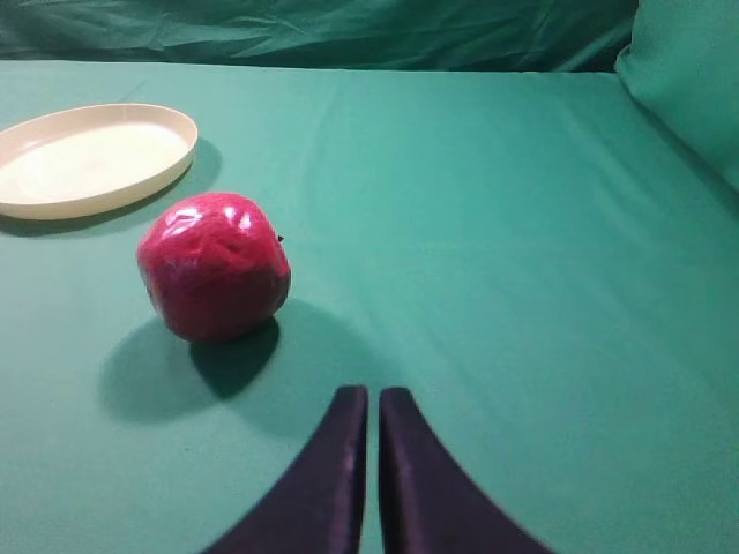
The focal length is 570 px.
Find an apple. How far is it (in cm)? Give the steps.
Location: (214, 266)
Edge pixels: (174, 205), (253, 328)
Apparent size = √((253 - 174)² + (328 - 205)²) = 146 px
Real size ≈ 7.5 cm
Depth = focal length · real size / apparent size = 570 · 7.5 / 146 = 29.3 cm
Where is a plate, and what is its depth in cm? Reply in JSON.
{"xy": [94, 157], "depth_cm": 50.7}
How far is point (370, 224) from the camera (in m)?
0.42
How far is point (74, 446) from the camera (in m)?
0.28
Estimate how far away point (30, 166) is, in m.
0.50
